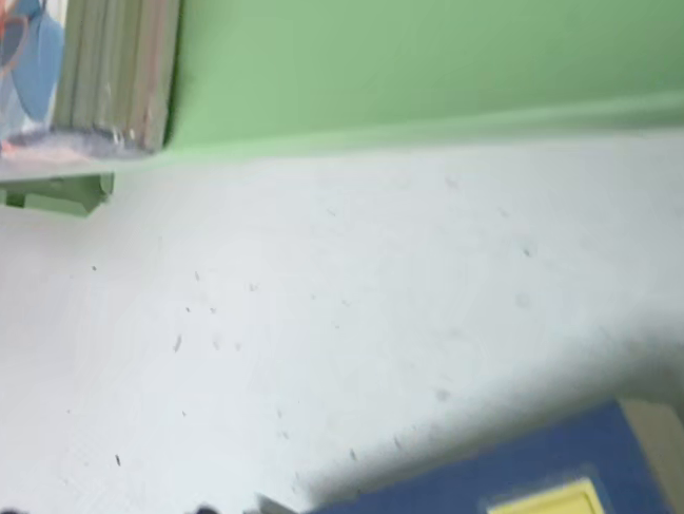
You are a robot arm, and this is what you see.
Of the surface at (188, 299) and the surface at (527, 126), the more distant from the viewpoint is the surface at (188, 299).
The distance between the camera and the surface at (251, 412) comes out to 30cm.
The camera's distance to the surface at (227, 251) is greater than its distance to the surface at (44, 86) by 20cm.
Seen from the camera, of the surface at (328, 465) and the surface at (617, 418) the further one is the surface at (328, 465).
